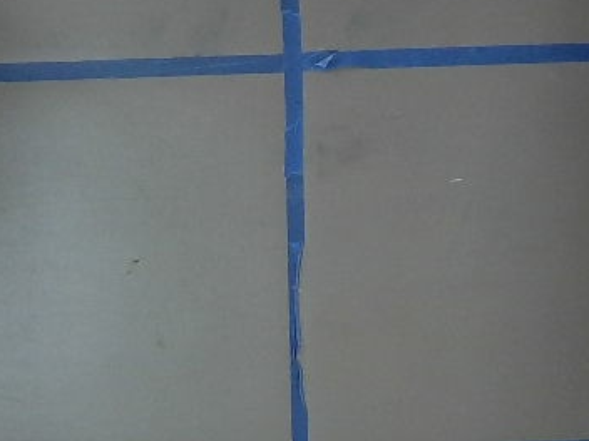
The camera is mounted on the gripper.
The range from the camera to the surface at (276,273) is 0.44 metres.
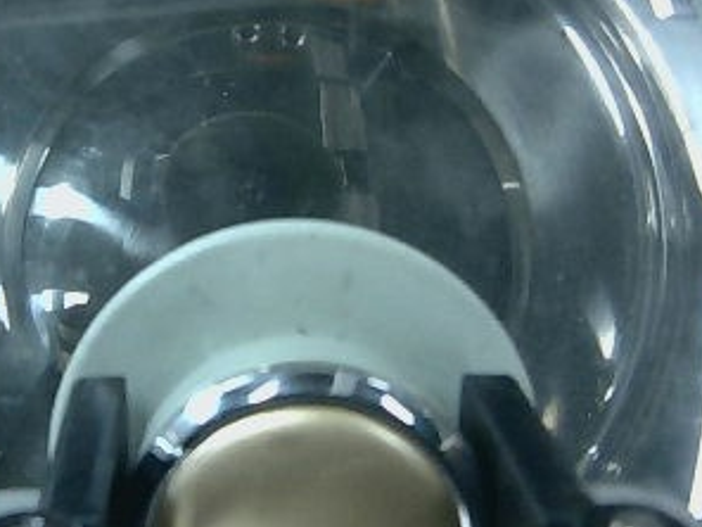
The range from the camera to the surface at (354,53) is 0.20 metres.
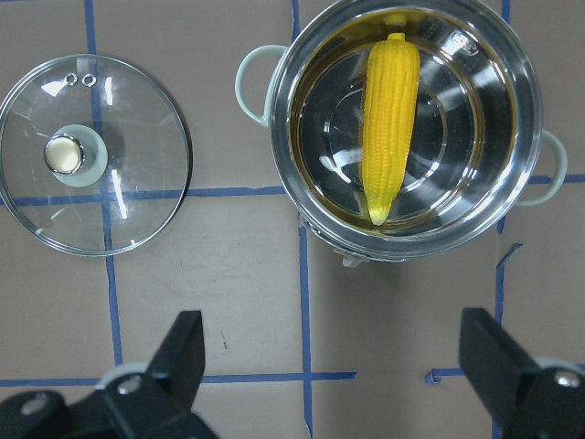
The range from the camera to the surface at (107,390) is 0.10 metres.
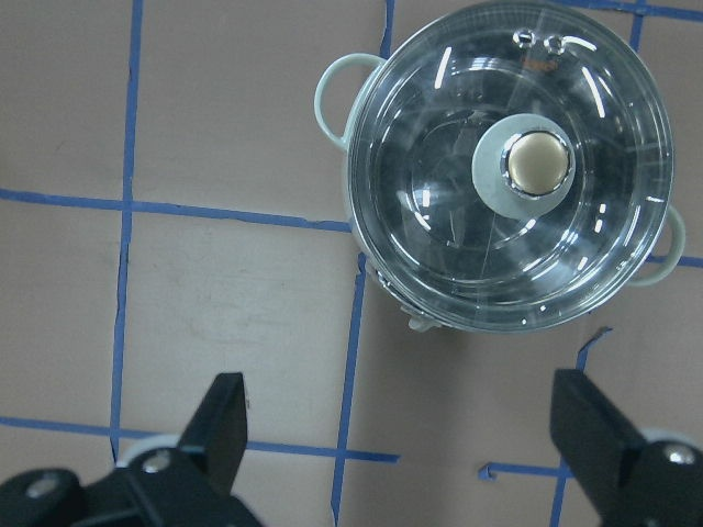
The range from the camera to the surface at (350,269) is 0.52 metres.
